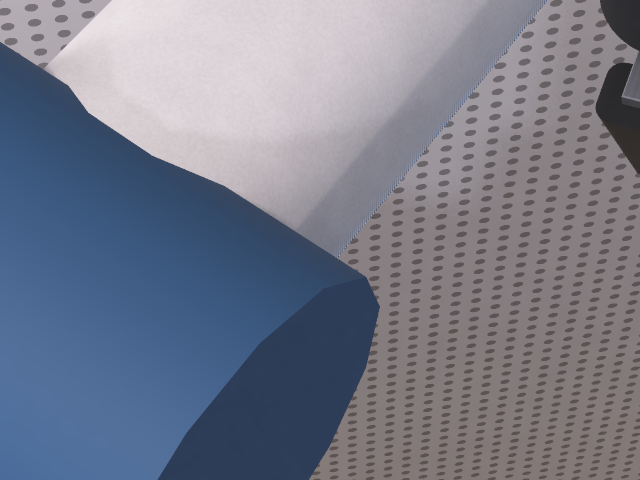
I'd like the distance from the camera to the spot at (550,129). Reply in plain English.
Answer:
I'd estimate 1245 millimeters.
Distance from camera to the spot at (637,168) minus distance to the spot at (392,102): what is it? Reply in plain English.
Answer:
By about 377 millimeters.
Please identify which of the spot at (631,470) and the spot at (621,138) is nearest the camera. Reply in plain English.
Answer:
Closer: the spot at (621,138)
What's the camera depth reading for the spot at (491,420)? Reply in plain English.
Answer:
1562 millimeters from the camera.
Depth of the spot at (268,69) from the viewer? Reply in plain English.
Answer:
I'd estimate 505 millimeters.
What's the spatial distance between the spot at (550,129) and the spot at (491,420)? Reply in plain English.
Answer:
I'd say 361 millimeters.
